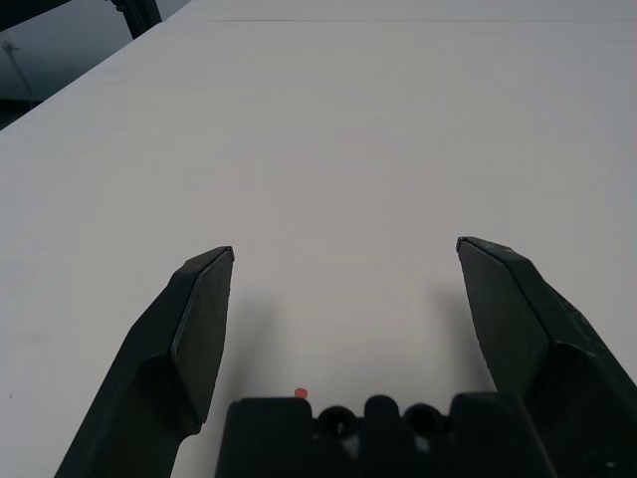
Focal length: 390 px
Give me the depth of the spot at [207, 391]. -> 9.4 cm
What's the length of the vector from the spot at [489, 311] to the spot at [207, 391]? -> 7.4 cm
From this vantage point, how far off is the spot at [479, 279]? -> 11.0 cm
distance from camera to the spot at [489, 311]? -> 10.2 cm
I need to know if the spot at [124, 444] is closer than 16 cm to the camera. Answer yes or no. -> yes
